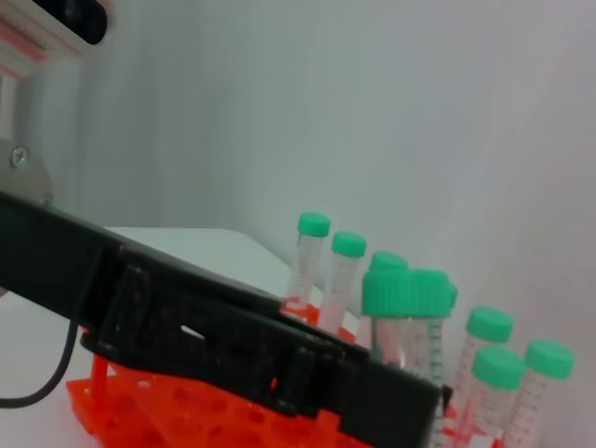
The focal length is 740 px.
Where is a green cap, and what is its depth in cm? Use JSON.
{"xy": [548, 359], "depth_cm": 34.8}
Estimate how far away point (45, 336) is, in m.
0.515
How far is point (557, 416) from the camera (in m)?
0.489
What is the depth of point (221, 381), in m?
0.204
